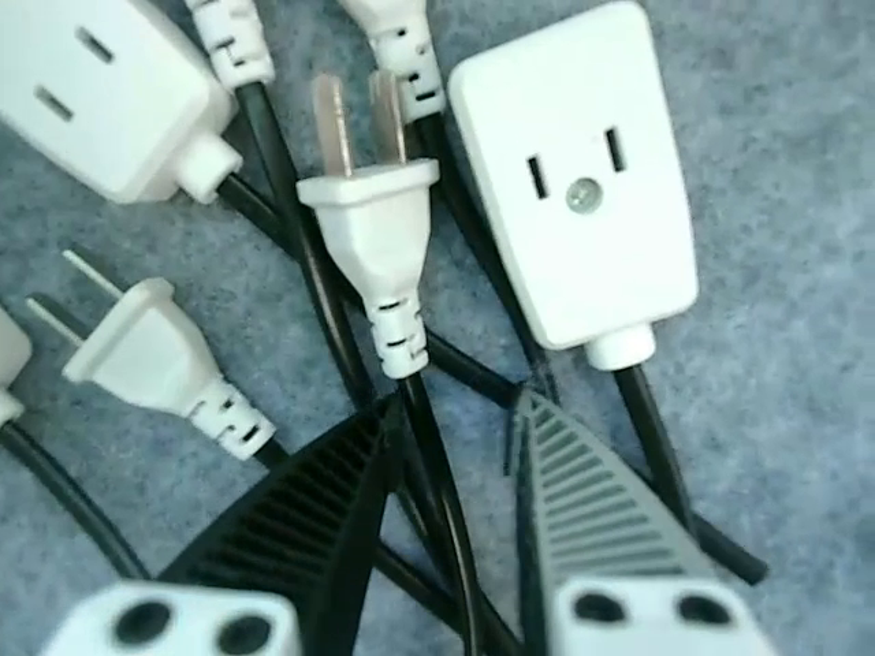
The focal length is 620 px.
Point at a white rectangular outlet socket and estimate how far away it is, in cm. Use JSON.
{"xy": [561, 105], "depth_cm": 10.2}
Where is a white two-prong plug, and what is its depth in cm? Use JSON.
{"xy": [372, 208], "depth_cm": 10.9}
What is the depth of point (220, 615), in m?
0.073
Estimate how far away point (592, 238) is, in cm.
10.9
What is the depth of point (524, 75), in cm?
10.1
